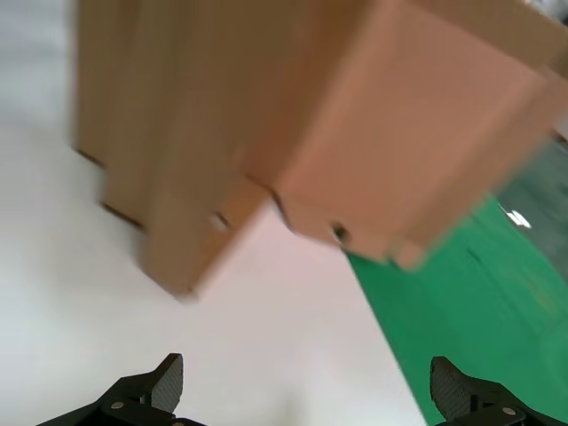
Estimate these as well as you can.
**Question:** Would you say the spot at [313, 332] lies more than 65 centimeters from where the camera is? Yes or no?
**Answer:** no

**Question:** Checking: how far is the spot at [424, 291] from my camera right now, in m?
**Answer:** 0.460 meters

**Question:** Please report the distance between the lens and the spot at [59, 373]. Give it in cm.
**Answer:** 20.7 centimeters

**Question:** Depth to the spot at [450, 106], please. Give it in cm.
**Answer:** 34.7 centimeters

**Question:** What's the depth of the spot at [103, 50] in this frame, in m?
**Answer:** 0.251 meters

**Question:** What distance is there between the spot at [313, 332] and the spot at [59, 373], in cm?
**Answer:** 20.1 centimeters

